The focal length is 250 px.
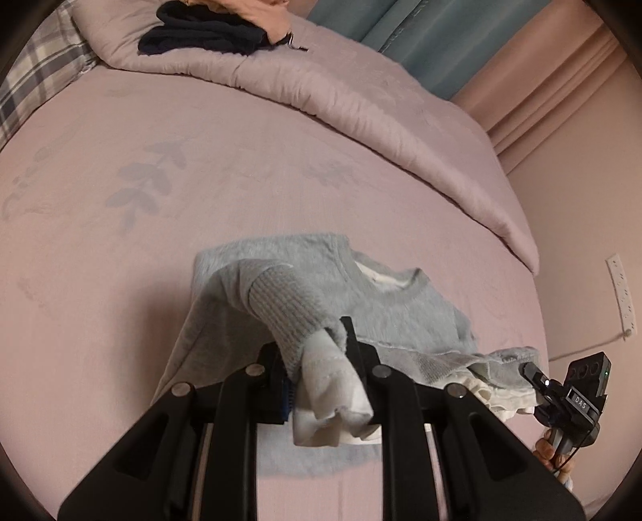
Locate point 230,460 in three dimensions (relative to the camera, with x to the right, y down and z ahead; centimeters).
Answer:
(-2.1, 4.6, 4.1)

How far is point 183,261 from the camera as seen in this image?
213 mm

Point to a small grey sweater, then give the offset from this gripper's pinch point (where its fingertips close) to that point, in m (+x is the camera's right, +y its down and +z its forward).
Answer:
(385, 304), offset (0.079, 0.015, 0.165)

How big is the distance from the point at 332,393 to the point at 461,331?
352mm

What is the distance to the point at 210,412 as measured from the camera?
6.3cm

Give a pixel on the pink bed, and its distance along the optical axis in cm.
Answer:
[200, 200], 24.8 cm

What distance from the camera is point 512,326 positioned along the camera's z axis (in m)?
0.47

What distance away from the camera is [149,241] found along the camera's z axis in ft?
0.66

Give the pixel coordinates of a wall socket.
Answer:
(620, 289)

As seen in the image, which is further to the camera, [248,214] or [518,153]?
[518,153]

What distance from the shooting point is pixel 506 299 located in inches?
19.72

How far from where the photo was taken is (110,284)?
16.5cm

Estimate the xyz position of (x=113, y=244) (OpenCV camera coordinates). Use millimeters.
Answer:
(-205, -20, 179)

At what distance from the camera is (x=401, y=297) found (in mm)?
314

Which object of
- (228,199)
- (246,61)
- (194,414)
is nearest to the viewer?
(194,414)

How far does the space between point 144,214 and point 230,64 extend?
0.33m

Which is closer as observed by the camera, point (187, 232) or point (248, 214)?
point (187, 232)

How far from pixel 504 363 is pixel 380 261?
0.21 m

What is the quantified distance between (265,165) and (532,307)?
0.85 metres

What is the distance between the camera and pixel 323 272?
0.28 metres

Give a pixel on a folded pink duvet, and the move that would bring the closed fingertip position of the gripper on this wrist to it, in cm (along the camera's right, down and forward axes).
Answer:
(321, 92), offset (-0.1, -35.1, 24.7)
